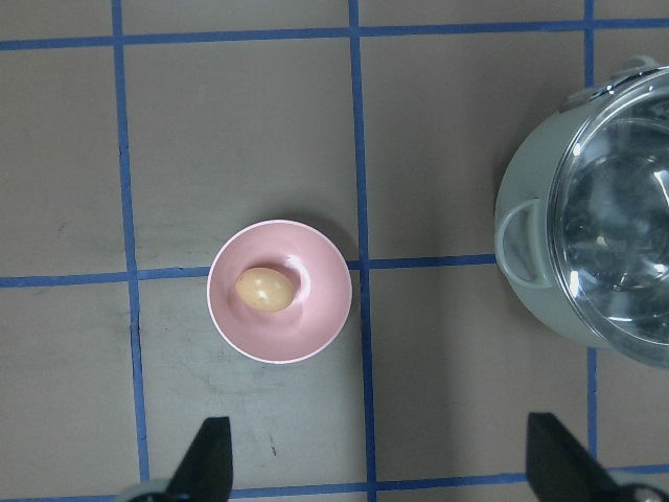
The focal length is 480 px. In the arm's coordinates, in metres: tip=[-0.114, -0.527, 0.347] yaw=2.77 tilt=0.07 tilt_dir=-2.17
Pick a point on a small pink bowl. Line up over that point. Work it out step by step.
Small pink bowl: at (282, 337)
Spot straight below the gripper: (346, 302)
Error right in the image: about -0.063 m
Error up in the image: about -0.040 m
Image right, in the arm's axes = (cos(yaw), sin(yaw)) = (cos(2.77), sin(2.77)) = (-0.932, 0.363)
Image up, in the arm's axes = (-sin(yaw), cos(yaw)) = (-0.363, -0.932)
Move = error right * image right + error up * image up = -0.063 * (-0.932, 0.363) + (-0.040) * (-0.363, -0.932) = (0.073, 0.014) m
New position = tip + move = (-0.114, -0.527) + (0.073, 0.014) = (-0.041, -0.513) m
Length of the move = sqrt(0.073^2 + 0.014^2) = 0.074 m
Lined up to begin with (within 0.02 m)? 0.074 >= 0.02, so no
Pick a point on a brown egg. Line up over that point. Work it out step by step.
Brown egg: at (266, 290)
Spot straight below the gripper: (346, 302)
Error right in the image: about -0.077 m
Error up in the image: about 0.011 m
Image right, in the arm's axes = (cos(yaw), sin(yaw)) = (cos(2.77), sin(2.77)) = (-0.932, 0.363)
Image up, in the arm's axes = (-sin(yaw), cos(yaw)) = (-0.363, -0.932)
Move = error right * image right + error up * image up = -0.077 * (-0.932, 0.363) + 0.011 * (-0.363, -0.932) = (0.068, -0.038) m
New position = tip + move = (-0.114, -0.527) + (0.068, -0.038) = (-0.046, -0.565) m
Length of the move = sqrt(0.068^2 + (-0.038)^2) = 0.078 m
Lined up to begin with (within 0.02 m)? 0.078 >= 0.02, so no
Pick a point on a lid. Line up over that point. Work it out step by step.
Lid: at (609, 198)
Spot straight below the gripper: (346, 302)
Error right in the image: about 0.253 m
Error up in the image: about 0.094 m
Image right, in the arm's axes = (cos(yaw), sin(yaw)) = (cos(2.77), sin(2.77)) = (-0.932, 0.363)
Image up, in the arm's axes = (-sin(yaw), cos(yaw)) = (-0.363, -0.932)
Move = error right * image right + error up * image up = 0.253 * (-0.932, 0.363) + 0.094 * (-0.363, -0.932) = (-0.270, 0.004) m
New position = tip + move = (-0.114, -0.527) + (-0.270, 0.004) = (-0.384, -0.523) m
Length of the move = sqrt((-0.270)^2 + 0.004^2) = 0.270 m
Lined up to begin with (within 0.02 m)? 0.270 >= 0.02, so no
